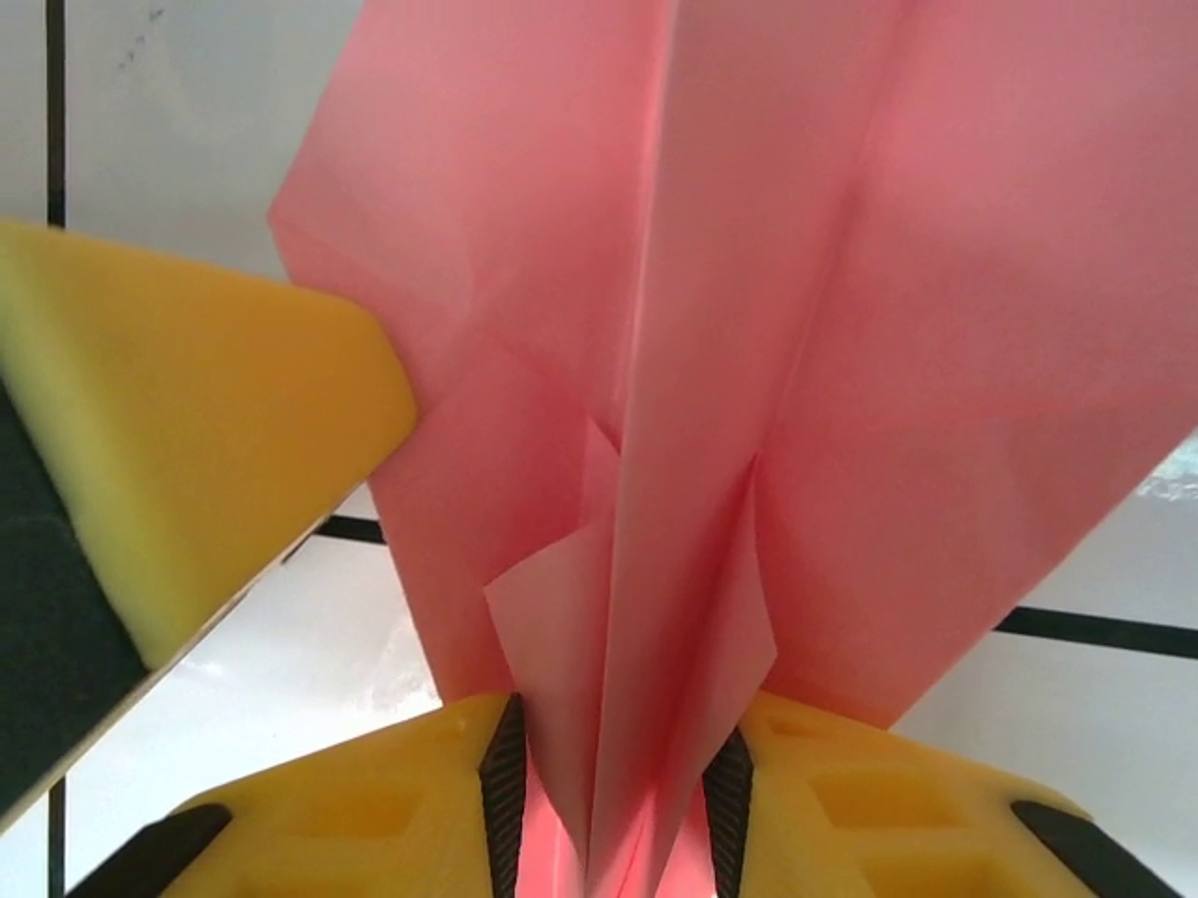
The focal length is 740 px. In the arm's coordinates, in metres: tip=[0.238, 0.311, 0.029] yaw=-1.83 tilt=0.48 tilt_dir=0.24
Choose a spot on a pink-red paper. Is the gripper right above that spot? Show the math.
Pink-red paper: at (788, 307)
Going straight down, the gripper lands at: (615, 727)
Error right in the picture ≈ 0.021 m
Error up in the picture ≈ 0.053 m
Picture right, in the arm's axes = (cos(yaw), sin(yaw)) = (cos(-1.83), sin(-1.83)) = (-0.256, -0.967)
Picture up, in the arm's axes = (-sin(yaw), cos(yaw)) = (0.967, -0.256)
Move = error right × picture right + error up × picture up = 0.021 × (-0.256, -0.967) + 0.053 × (0.967, -0.256) = (0.046, -0.034) m
Goal = tip + move = (0.238, 0.311) + (0.046, -0.034) = (0.284, 0.277) m
Length of the move = √(0.046² + (-0.034)²) = 0.057 m
Lined up (within 0.02 m)? 0.057 ≥ 0.02, so no
